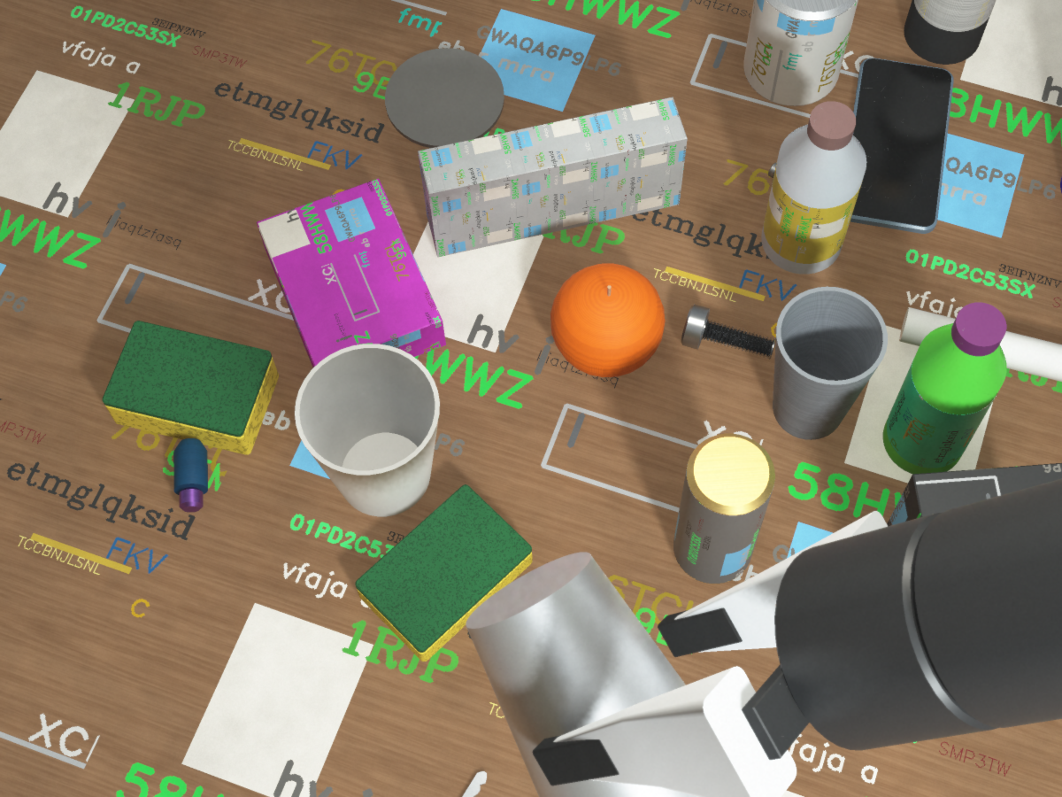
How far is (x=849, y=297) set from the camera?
1031 millimetres

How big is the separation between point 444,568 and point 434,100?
0.391m

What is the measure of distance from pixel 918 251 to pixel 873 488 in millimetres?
194

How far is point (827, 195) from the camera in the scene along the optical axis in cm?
106.6

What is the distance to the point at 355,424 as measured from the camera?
3.566 feet

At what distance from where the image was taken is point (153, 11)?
1.275m

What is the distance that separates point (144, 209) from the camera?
3.917 feet

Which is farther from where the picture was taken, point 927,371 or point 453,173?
point 453,173

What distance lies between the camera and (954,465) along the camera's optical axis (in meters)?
1.090

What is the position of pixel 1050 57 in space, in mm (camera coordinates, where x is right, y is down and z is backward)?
(406, -266, -1240)

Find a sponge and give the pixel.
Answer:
[191, 387]

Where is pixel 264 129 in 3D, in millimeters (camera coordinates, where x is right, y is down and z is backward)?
(-205, -207, -1223)

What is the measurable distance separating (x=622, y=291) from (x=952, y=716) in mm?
585

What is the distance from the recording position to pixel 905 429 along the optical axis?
1.050 m

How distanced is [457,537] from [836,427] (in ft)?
0.901

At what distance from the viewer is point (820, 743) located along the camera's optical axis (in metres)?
1.012

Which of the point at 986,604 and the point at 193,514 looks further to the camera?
the point at 193,514
